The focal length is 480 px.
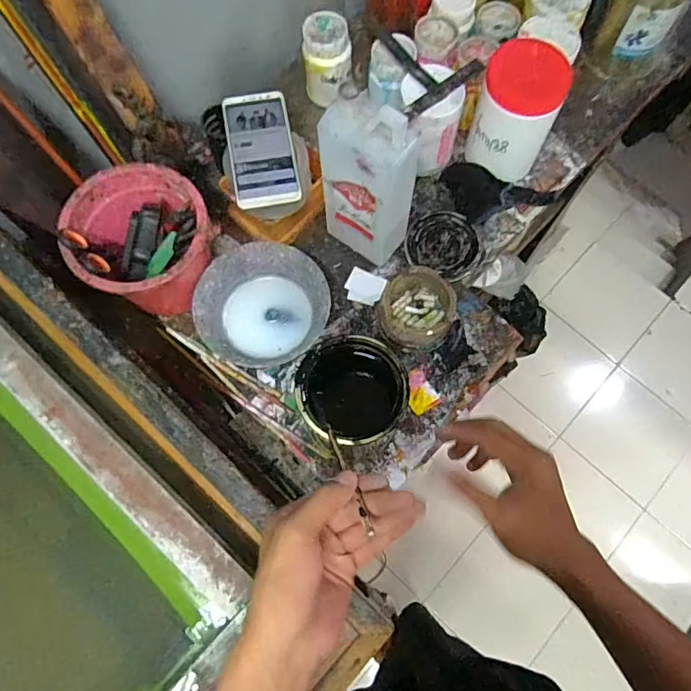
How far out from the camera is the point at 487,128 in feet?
2.072

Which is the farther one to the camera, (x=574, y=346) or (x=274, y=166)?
(x=574, y=346)

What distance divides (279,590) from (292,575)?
0.037 feet

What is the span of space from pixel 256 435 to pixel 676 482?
1304mm

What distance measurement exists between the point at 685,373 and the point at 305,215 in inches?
50.70

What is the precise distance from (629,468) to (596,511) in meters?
0.159

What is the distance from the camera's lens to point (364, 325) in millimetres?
637

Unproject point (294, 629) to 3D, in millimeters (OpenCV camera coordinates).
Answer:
(-31, 173, 281)

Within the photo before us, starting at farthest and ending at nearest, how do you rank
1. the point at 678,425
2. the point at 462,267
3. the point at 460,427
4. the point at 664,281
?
the point at 664,281 → the point at 678,425 → the point at 462,267 → the point at 460,427

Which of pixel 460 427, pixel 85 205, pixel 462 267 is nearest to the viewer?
pixel 460 427

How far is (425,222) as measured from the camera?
672 millimetres

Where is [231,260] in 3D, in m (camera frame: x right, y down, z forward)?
(-0.136, -0.100, 0.598)

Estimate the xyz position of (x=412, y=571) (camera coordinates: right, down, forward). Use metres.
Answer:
(0.178, 0.602, 1.217)

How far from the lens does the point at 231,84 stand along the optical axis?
0.809 meters

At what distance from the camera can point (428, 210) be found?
694 mm

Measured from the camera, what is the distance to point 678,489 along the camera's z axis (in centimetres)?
128.9

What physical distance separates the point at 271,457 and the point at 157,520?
8.09 inches

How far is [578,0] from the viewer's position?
0.668 metres

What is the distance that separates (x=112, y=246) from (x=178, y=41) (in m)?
0.335

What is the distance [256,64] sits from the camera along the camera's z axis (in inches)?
32.59

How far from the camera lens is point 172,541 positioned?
36.8cm

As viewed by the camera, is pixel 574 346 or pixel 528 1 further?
pixel 574 346

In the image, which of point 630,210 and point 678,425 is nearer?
point 678,425
